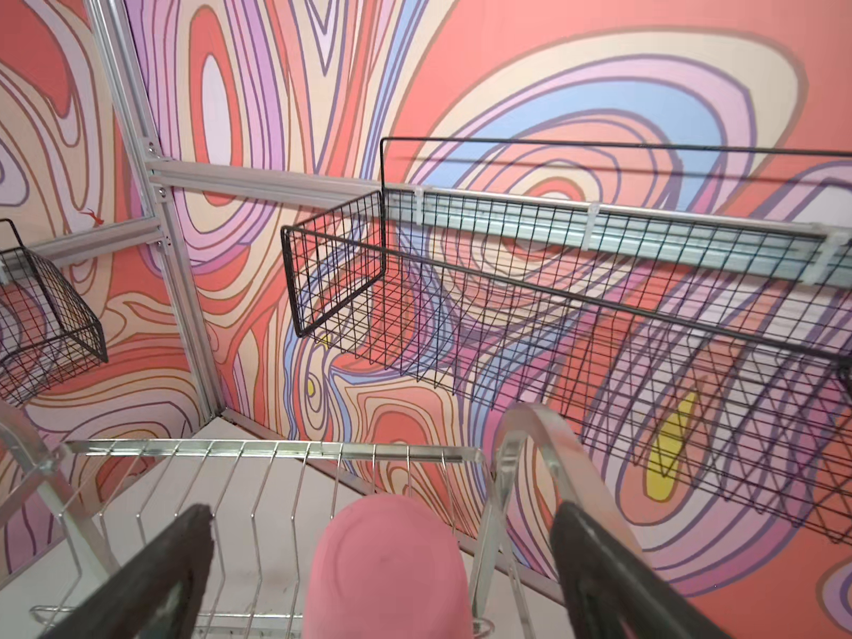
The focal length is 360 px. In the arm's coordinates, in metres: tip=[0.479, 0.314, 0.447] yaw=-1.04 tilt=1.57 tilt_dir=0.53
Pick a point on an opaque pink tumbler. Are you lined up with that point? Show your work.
Opaque pink tumbler: pixel (387, 587)
Where the gripper would land, going straight down: (372, 632)
Gap right in the image ≈ 0.005 m
Gap up in the image ≈ 0.012 m
Image right, in the arm's axes = (cos(yaw), sin(yaw)) = (cos(-1.04), sin(-1.04)) = (0.506, -0.862)
Image up, in the arm's axes = (-sin(yaw), cos(yaw)) = (0.862, 0.506)
Move = gap right * image right + gap up * image up = 0.005 * (0.506, -0.862) + 0.012 * (0.862, 0.506) = (0.013, 0.002) m
New position = tip + move = (0.479, 0.314) + (0.013, 0.002) = (0.492, 0.316) m
Length of the move = sqrt(0.013^2 + 0.002^2) = 0.013 m
Lined up (within 0.02 m)? 0.013 < 0.02, so yes
